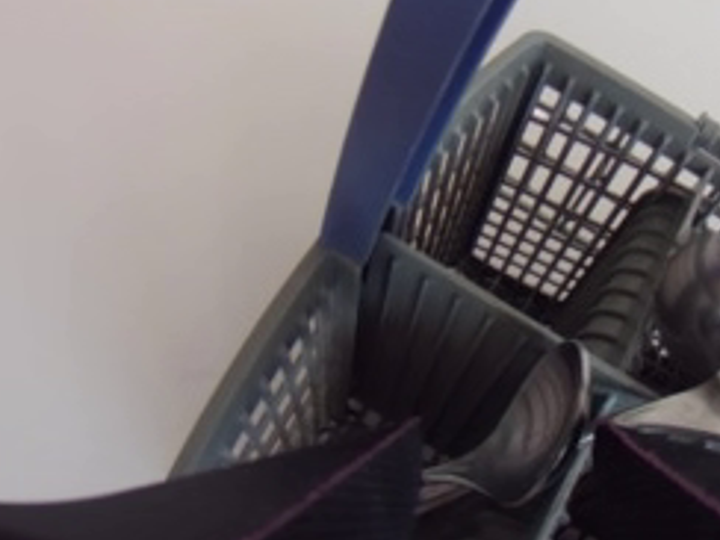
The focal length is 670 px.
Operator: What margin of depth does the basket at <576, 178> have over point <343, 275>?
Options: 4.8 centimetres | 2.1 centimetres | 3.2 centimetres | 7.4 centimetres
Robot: 4.8 centimetres
